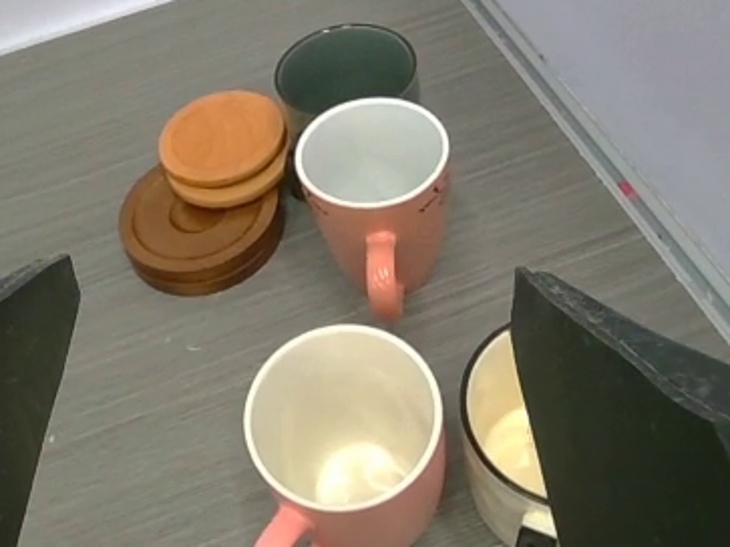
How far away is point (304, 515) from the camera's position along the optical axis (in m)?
0.32

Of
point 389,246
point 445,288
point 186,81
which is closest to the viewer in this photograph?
point 389,246

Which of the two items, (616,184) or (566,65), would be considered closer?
(616,184)

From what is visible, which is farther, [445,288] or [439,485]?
[445,288]

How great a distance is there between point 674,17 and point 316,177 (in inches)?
9.15

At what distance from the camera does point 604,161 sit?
56.0cm

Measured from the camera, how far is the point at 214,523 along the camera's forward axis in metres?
0.41

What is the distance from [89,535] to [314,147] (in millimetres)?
238

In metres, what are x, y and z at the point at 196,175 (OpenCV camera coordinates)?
(-0.111, -0.064, 0.509)

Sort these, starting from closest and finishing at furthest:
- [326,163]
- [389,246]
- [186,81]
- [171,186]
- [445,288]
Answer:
[389,246] → [326,163] → [445,288] → [171,186] → [186,81]

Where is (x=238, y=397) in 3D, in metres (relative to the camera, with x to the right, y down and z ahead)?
(-0.073, 0.070, 0.456)

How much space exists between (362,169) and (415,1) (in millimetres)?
277

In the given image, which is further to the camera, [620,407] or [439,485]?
[439,485]

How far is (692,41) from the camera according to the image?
17.87 inches

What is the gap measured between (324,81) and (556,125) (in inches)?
6.58

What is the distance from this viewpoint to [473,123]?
568 millimetres

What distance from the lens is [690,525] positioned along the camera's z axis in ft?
0.28

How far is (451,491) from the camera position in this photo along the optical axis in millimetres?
410

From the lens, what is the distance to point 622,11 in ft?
1.68

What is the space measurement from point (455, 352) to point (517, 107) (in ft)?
0.69

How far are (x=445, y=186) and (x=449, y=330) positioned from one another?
92 millimetres

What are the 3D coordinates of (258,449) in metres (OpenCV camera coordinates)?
(-0.044, 0.071, 0.327)

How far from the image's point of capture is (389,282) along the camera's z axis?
39.4 centimetres
